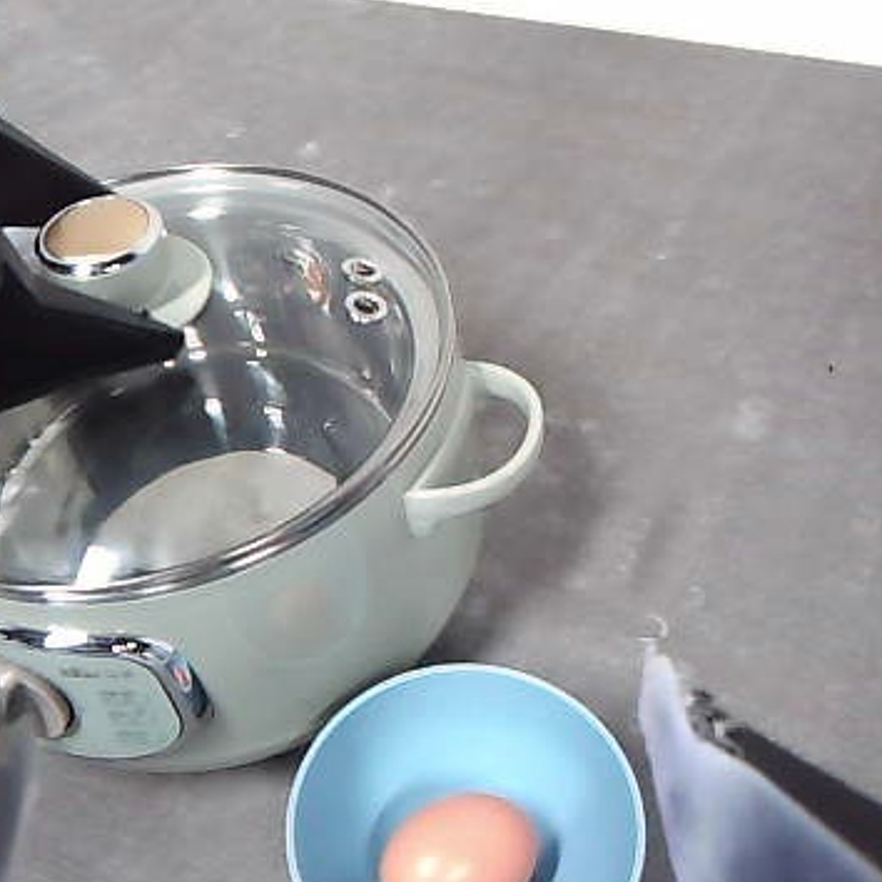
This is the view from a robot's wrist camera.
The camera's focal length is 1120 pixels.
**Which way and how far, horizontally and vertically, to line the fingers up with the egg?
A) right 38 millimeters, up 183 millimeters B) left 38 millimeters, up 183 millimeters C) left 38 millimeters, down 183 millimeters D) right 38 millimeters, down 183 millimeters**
D

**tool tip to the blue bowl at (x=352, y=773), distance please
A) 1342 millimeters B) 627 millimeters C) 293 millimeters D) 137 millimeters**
C

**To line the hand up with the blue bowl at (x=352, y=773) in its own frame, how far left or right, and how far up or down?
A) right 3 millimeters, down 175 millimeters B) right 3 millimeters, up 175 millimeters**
A

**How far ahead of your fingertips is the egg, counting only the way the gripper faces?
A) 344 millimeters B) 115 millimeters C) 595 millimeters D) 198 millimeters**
D

